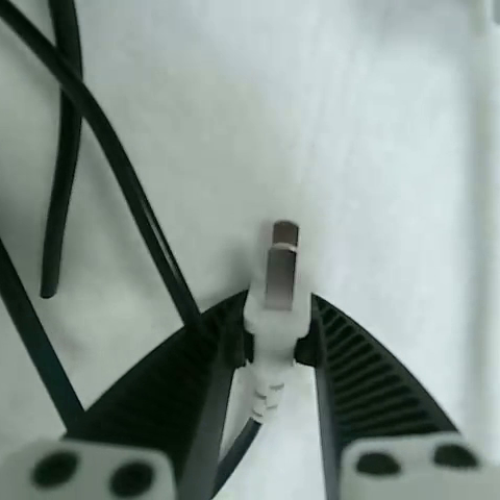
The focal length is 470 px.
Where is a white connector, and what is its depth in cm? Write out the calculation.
Location: (278, 304)
Endpoints: (244, 321), (309, 321)
Size in pixels = 309 - 244 = 65 px
Actual size ≈ 1.6 cm
Depth = focal length * actual size / size in pixels = 470 * 1.6 / 65 = 11.6 cm
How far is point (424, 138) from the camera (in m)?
0.115
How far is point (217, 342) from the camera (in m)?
0.108
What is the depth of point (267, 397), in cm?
13.0
